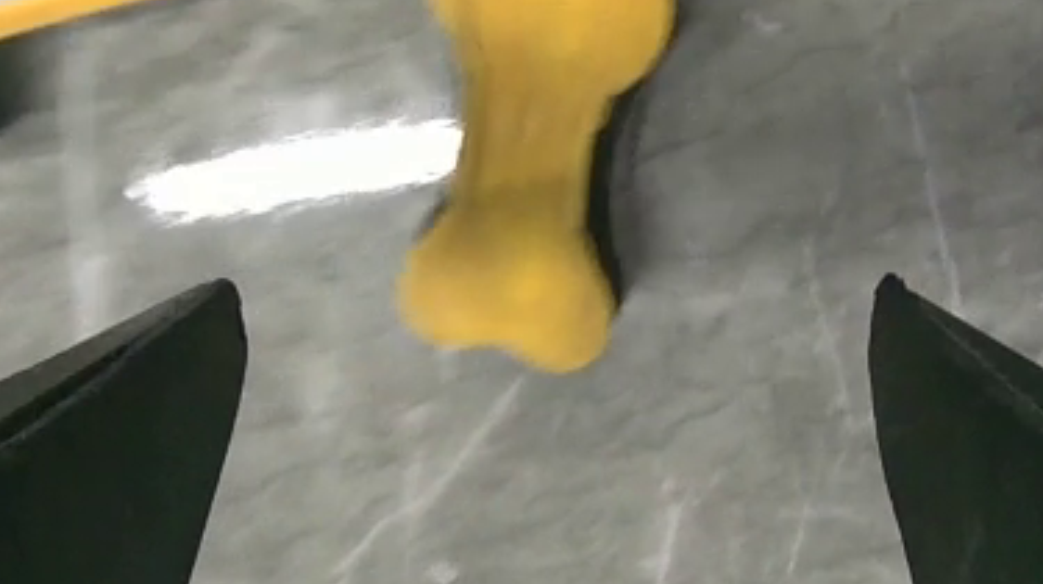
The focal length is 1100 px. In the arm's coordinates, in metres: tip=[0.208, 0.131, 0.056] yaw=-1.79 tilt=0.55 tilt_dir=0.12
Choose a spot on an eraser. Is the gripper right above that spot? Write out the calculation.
Eraser: at (527, 143)
Spot straight below the gripper: (619, 189)
Offset right in the picture ≈ -0.012 m
Offset up in the picture ≈ 0.014 m
Picture right, in the arm's axes = (cos(yaw), sin(yaw)) = (cos(-1.79), sin(-1.79)) = (-0.217, -0.976)
Picture up, in the arm's axes = (-sin(yaw), cos(yaw)) = (0.976, -0.217)
Move = offset right × picture right + offset up × picture up = -0.012 × (-0.217, -0.976) + 0.014 × (0.976, -0.217) = (0.016, 0.009) m
New position = tip + move = (0.208, 0.131) + (0.016, 0.009) = (0.224, 0.140) m
Length of the move = √(0.016² + 0.009²) = 0.018 m
Lined up (within 0.02 m)? 0.018 < 0.02, so yes
